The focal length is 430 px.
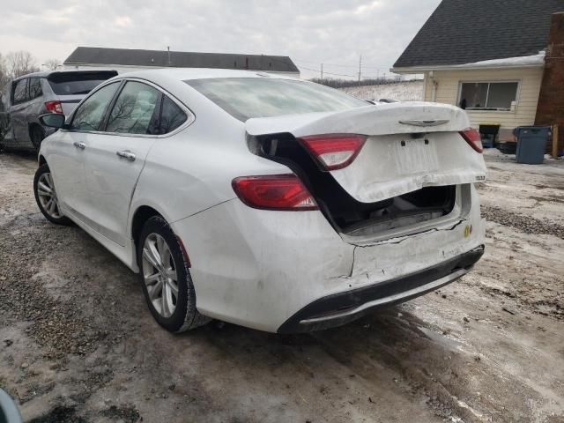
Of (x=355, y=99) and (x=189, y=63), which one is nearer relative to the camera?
(x=355, y=99)

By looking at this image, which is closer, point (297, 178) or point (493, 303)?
point (297, 178)

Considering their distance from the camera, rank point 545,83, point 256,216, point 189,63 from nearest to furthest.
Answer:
1. point 256,216
2. point 545,83
3. point 189,63

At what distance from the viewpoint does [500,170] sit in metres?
9.99

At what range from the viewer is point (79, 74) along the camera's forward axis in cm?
832

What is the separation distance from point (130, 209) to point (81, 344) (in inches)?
35.1

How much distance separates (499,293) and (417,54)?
49.9 ft

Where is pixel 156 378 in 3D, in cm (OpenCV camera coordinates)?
(-69, 92, 235)

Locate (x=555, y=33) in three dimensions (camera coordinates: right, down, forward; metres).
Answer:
(8.15, -5.32, 12.73)

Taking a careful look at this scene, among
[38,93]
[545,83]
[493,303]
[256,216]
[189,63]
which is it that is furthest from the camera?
[189,63]

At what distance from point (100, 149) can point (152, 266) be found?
43.6 inches

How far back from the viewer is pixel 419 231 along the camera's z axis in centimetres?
236

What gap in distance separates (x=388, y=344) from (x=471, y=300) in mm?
999

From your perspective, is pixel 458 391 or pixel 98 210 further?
pixel 98 210

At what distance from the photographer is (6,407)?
1253 mm

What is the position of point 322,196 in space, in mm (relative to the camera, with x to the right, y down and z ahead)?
(219, -78, 2285)

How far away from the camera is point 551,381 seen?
7.75 ft

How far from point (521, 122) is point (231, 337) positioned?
14.8 m

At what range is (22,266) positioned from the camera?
379 centimetres

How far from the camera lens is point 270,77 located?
129 inches

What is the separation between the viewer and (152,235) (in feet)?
8.86

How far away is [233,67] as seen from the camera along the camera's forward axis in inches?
2108

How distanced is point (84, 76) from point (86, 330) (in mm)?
7032
